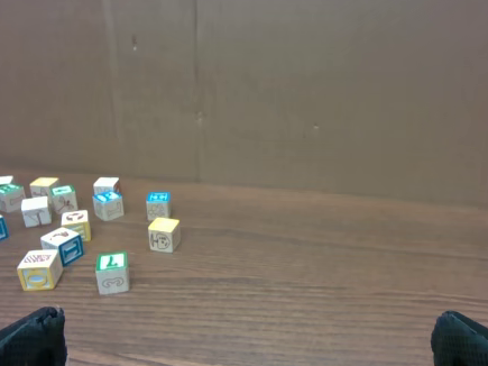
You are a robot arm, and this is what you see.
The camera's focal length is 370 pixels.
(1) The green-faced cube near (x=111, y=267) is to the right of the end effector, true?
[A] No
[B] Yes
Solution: [A]
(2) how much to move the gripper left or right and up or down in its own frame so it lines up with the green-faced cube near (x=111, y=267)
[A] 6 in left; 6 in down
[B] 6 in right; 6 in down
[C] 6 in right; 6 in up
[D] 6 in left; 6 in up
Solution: [A]
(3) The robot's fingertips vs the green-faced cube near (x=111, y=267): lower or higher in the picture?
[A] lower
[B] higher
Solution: [A]
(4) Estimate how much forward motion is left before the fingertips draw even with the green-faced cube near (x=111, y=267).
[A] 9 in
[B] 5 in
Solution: [A]
